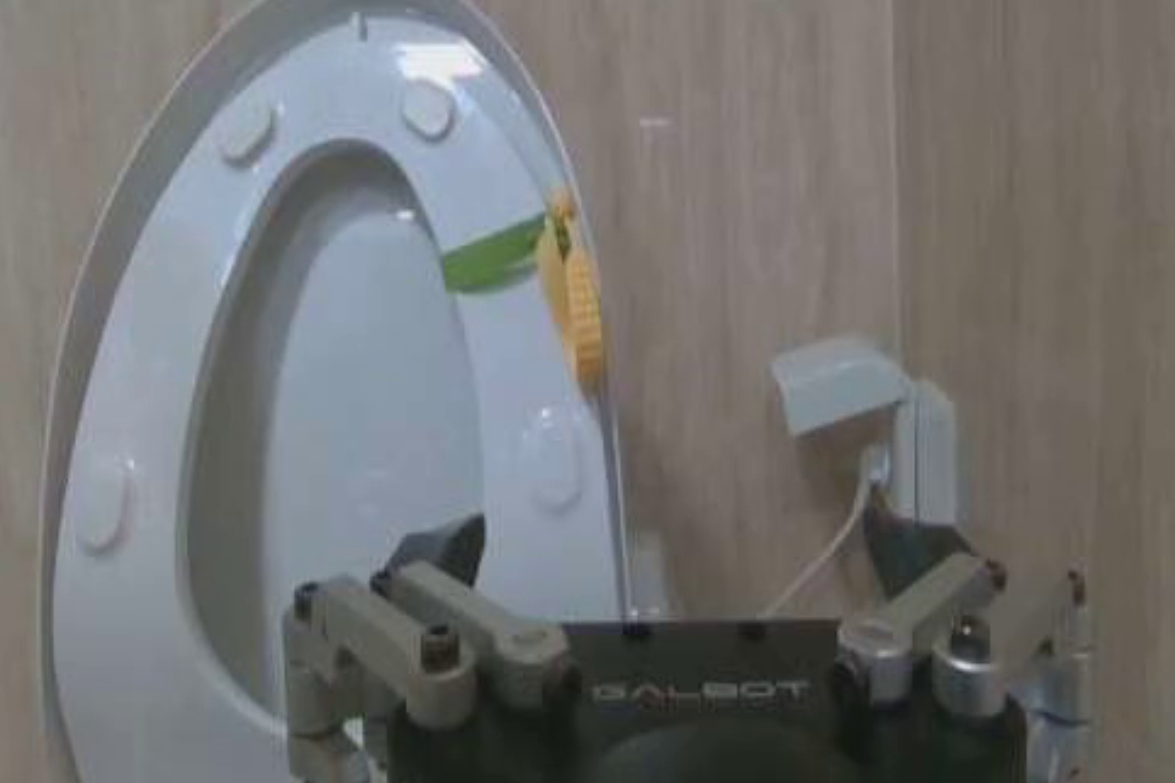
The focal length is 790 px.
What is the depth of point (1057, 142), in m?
0.521
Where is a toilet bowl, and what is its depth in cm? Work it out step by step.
Position in the image: (280, 400)
Edges: (50, 429), (604, 401)
Span in pixels = sqrt((604 - 50)^2 + (429 - 401)^2) = 555 px
Actual span ≈ 37.4 cm
Depth = focal length * actual span / span in pixels = 790 * 37.4 / 555 = 53.2 cm
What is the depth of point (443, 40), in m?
0.581
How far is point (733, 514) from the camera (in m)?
0.863
